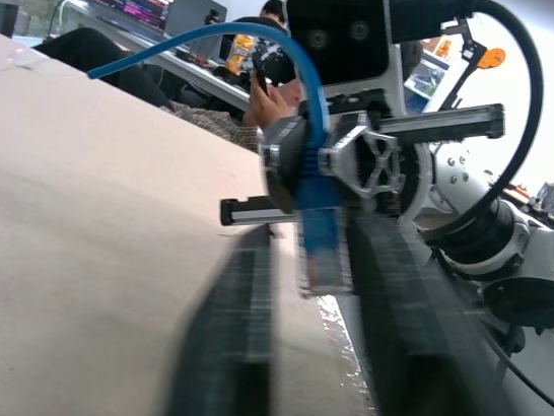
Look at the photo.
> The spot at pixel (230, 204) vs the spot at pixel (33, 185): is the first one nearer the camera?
yep
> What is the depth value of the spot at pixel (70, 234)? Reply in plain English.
I'd say 24.6 centimeters.
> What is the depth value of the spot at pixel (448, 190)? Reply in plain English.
Around 26.1 centimeters.
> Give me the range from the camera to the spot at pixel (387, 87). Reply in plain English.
The depth is 16.3 centimeters.
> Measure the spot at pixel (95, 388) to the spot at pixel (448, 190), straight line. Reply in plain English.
Looks like 22.9 centimeters.
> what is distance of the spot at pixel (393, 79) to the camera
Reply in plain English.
About 16.1 centimeters from the camera.
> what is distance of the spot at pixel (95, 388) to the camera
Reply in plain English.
Roughly 16.8 centimeters from the viewpoint.
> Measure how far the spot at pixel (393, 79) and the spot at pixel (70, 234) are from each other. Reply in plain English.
About 20.6 centimeters.
